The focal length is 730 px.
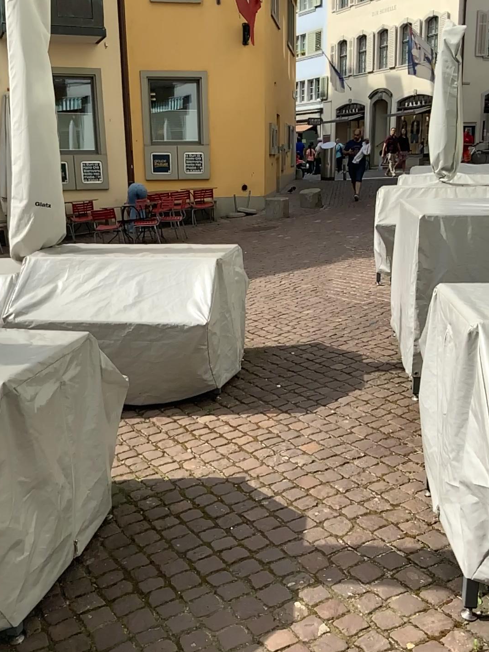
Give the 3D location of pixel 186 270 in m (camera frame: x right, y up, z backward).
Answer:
(-0.35, 0.33, -4.37)

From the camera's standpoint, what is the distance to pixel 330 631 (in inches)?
87.7

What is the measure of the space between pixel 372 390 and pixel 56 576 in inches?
93.6

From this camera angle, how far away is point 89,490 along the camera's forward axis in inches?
112

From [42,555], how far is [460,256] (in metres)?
2.65

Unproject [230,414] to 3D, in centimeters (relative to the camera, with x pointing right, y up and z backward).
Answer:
(-8, -52, -426)

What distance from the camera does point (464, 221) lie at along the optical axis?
396cm

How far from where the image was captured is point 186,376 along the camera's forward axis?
430cm

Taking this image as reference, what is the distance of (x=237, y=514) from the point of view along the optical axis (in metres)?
3.06

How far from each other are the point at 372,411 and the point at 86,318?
5.70ft

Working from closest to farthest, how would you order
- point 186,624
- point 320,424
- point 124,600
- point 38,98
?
point 186,624
point 124,600
point 320,424
point 38,98

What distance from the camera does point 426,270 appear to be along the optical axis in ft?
13.3

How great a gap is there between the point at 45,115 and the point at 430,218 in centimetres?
240

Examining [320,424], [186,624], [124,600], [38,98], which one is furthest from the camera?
[38,98]

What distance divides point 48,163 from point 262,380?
1.91 meters

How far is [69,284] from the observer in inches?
176

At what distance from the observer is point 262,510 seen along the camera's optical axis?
306 cm

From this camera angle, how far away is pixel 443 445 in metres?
2.43

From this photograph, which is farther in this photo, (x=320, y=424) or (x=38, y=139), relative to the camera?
(x=38, y=139)

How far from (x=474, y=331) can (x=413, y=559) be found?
35.5 inches

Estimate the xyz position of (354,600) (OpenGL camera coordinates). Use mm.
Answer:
(362, -899, -2372)
